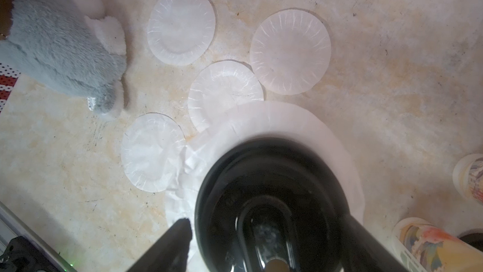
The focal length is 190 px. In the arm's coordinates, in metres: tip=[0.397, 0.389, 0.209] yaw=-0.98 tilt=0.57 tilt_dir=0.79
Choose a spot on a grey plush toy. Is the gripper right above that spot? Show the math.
Grey plush toy: at (48, 35)
Going straight down, the gripper lands at: (263, 234)
Gap right in the picture ≈ -0.273 m
Gap up in the picture ≈ 0.162 m
Picture right, in the arm's axes = (cos(yaw), sin(yaw)) = (cos(-0.98), sin(-0.98)) = (0.557, -0.830)
Picture up, in the arm's axes = (-sin(yaw), cos(yaw)) = (0.830, 0.557)
Move = gap right · picture right + gap up · picture up = -0.273 · (0.557, -0.830) + 0.162 · (0.830, 0.557) = (-0.018, 0.317) m
New position = tip + move = (0.397, 0.389) + (-0.018, 0.317) = (0.379, 0.706) m
Distance to move = √((-0.018)² + 0.317²) = 0.318 m
Lined up (within 0.02 m)? 0.318 ≥ 0.02, so no
